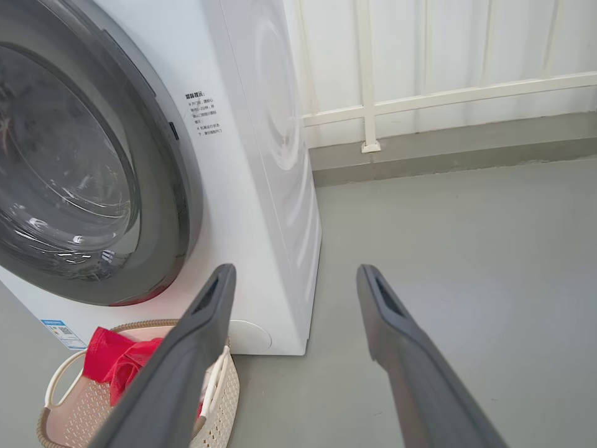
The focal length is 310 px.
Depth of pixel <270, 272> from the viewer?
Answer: ~48.0 centimeters
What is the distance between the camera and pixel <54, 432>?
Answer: ~43.6 centimeters
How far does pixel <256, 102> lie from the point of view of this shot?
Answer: ~43.8 centimeters
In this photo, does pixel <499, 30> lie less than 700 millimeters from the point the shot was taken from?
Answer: no
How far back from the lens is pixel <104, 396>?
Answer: ~55.1 centimeters
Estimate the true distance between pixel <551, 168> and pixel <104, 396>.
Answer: ~148.5 centimeters
